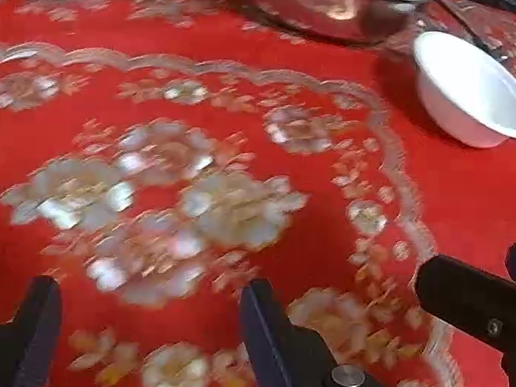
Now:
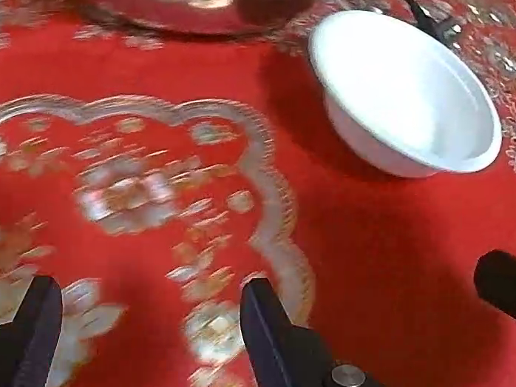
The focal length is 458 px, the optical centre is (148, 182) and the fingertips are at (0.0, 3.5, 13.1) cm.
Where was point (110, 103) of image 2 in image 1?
[277, 73]
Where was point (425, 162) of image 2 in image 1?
[489, 127]
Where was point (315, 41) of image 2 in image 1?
[416, 46]
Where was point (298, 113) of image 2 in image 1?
[401, 98]
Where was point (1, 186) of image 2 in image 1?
[209, 114]
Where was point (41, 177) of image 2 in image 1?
[237, 112]
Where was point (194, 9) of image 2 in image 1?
[329, 18]
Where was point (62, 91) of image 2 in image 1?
[241, 61]
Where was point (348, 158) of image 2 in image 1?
[435, 129]
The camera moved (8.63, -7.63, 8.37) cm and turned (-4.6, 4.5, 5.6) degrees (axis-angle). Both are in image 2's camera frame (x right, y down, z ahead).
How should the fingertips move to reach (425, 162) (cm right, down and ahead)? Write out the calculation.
Same point in image 1: (489, 127)
Lens distortion: too large to triangulate
Estimated depth: about 19.2 cm
Right of the camera: about 13.3 cm
Down from the camera: about -1.0 cm
From the fingertips = (right, down, depth) - fingertips = (13.3, -1.0, 19.2) - (0.0, 3.5, 13.1) = (13.3, -4.5, 6.1) cm
Would closing now pinch that exact spot? no
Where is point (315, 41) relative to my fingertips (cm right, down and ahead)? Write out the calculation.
Same point in image 1: (416, 46)
Lens distortion: too large to triangulate
Estimated depth: about 23.8 cm
Right of the camera: about 9.4 cm
Down from the camera: about -8.0 cm
From the fingertips = (right, down, depth) - fingertips = (9.4, -8.0, 23.8) - (0.0, 3.5, 13.1) = (9.4, -11.5, 10.7) cm
Would closing now pinch that exact spot? no
